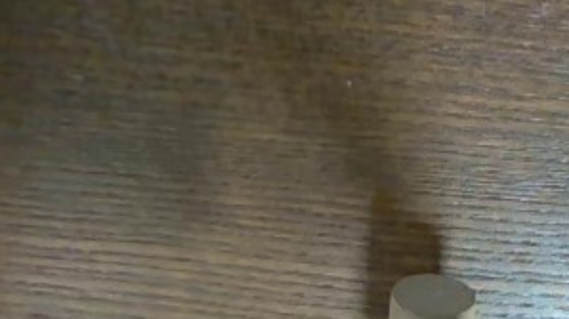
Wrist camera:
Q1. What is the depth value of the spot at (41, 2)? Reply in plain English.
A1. Approximately 0.119 metres.

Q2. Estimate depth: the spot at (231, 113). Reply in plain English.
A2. That's 0.118 metres.

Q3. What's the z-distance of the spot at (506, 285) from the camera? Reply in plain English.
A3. Roughly 0.118 metres.

